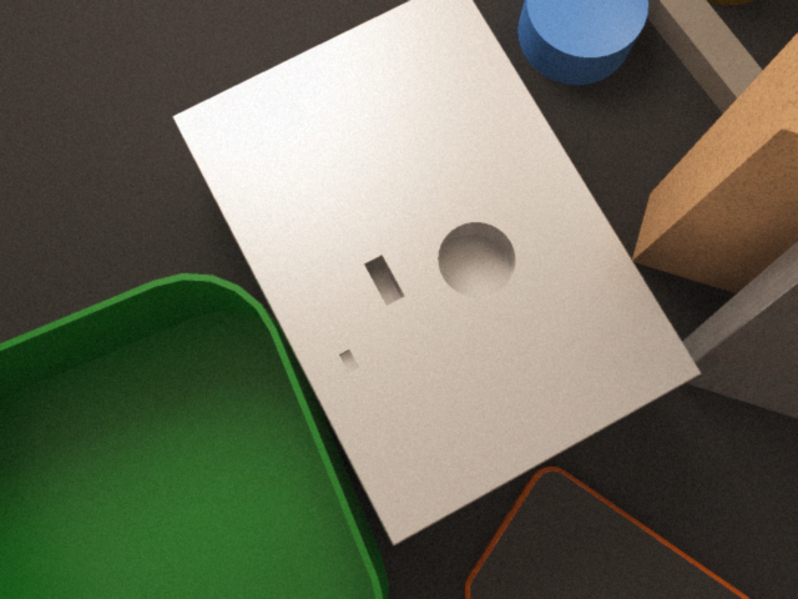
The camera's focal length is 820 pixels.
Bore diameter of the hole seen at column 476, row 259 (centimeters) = 3
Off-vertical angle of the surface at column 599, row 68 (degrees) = 0
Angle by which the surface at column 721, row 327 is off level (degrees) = 90
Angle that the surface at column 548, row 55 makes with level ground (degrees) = 90
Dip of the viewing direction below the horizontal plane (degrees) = 78
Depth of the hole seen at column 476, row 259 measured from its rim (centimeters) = 2
